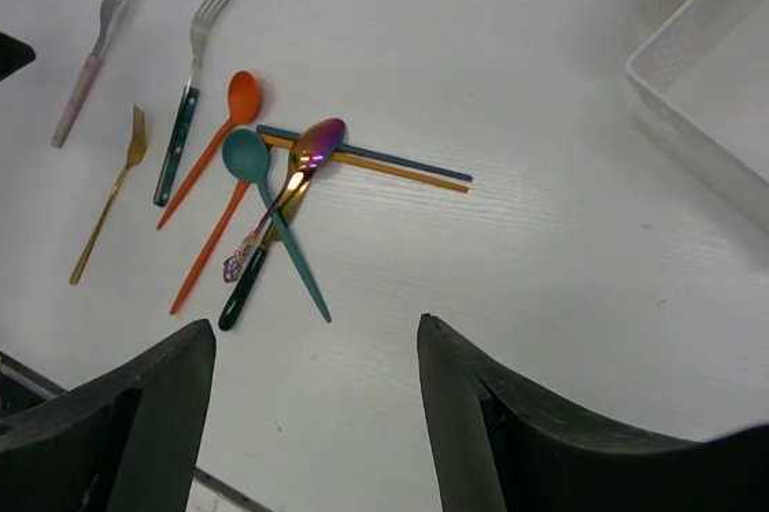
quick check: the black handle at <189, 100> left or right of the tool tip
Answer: left
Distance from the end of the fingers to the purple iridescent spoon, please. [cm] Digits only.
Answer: 28.4
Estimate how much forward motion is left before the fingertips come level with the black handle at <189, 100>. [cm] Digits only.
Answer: 34.4
